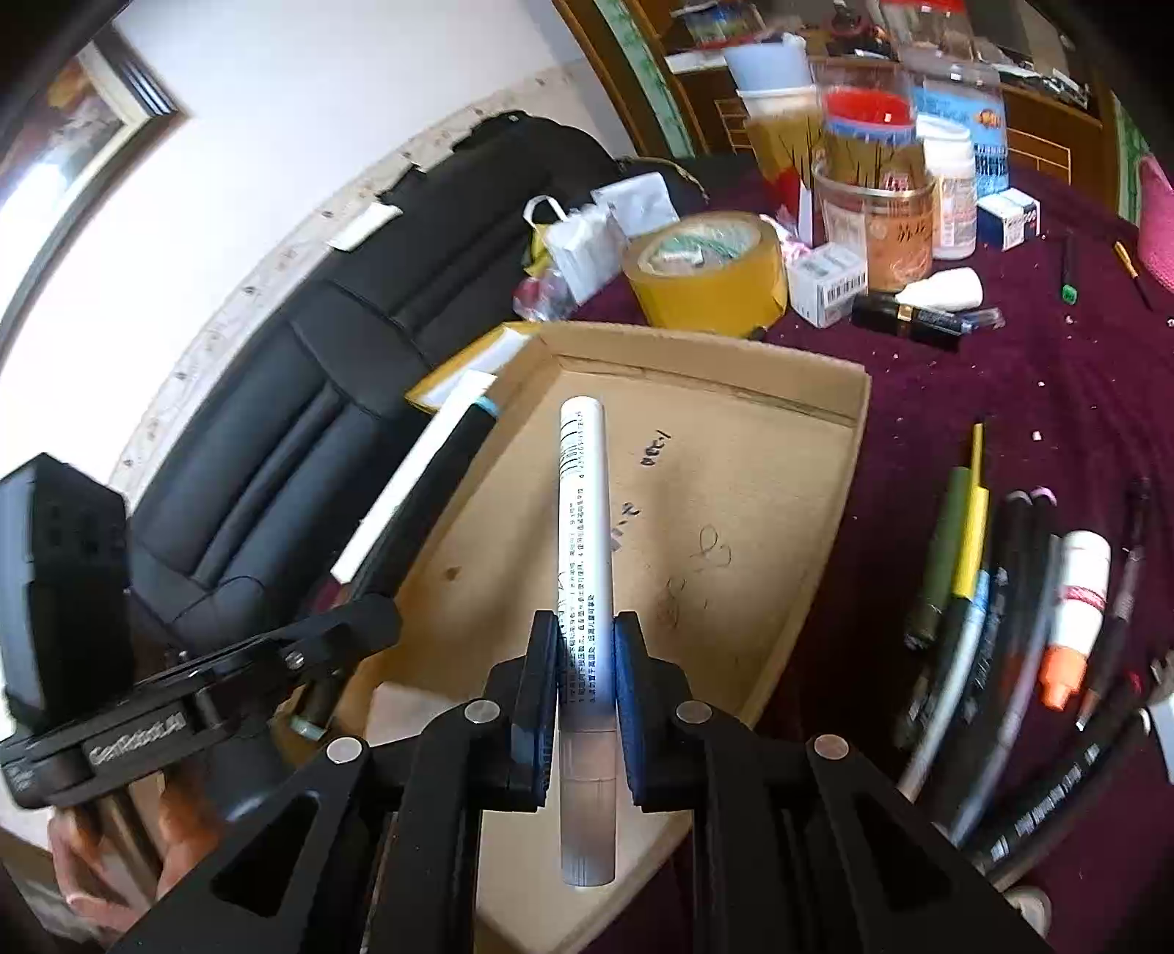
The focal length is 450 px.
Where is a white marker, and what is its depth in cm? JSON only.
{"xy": [585, 514], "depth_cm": 12.5}
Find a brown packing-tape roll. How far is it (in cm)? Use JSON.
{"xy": [687, 276], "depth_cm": 23.7}
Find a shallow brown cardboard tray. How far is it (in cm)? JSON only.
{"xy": [723, 534], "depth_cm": 18.8}
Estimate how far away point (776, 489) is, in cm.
18.8
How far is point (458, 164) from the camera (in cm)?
91.4
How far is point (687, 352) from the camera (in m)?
0.218
